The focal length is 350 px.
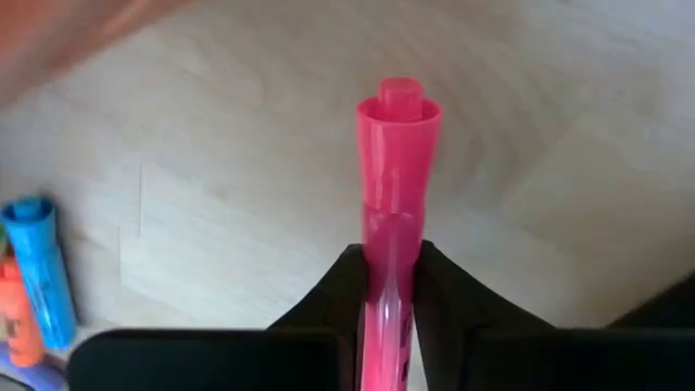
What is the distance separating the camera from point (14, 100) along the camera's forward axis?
140 mm

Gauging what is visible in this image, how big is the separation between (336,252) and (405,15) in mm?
95

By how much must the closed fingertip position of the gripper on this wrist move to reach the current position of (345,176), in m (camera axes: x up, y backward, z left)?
(0.026, -0.019, 0.012)

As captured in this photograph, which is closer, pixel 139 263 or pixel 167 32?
pixel 167 32

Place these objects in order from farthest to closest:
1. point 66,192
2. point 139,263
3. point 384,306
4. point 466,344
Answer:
point 139,263 → point 66,192 → point 384,306 → point 466,344

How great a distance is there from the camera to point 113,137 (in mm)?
141

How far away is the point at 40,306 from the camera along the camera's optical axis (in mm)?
199

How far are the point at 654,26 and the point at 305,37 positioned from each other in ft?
0.295

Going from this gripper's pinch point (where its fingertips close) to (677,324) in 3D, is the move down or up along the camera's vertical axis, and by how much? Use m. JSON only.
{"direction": "down", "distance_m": 0.027}

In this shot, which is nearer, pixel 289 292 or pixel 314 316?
pixel 314 316

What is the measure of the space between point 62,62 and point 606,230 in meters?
0.202

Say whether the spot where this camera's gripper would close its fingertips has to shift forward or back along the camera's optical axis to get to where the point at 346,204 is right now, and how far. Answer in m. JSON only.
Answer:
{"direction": "forward", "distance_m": 0.026}

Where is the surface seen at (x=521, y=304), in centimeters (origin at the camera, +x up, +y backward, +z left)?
(-4.5, -14.6, -7.3)

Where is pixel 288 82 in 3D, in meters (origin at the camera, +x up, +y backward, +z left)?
(0.037, -0.113, 0.020)

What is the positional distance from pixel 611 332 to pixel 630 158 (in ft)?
0.306

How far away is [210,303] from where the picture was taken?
7.64 inches

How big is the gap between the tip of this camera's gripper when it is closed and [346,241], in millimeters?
39

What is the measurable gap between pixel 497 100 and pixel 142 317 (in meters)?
0.230

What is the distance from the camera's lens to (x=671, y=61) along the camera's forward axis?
88mm

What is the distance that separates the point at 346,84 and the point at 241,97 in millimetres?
37

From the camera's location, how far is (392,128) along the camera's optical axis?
0.080 m

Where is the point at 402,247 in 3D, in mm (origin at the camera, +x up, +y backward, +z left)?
(-13, -91, -14)

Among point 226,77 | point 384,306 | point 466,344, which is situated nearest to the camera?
point 466,344

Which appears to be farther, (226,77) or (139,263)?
(139,263)

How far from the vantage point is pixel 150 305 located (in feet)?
0.682

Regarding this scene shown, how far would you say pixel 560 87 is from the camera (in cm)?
9.7

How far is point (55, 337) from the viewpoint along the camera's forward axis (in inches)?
8.53
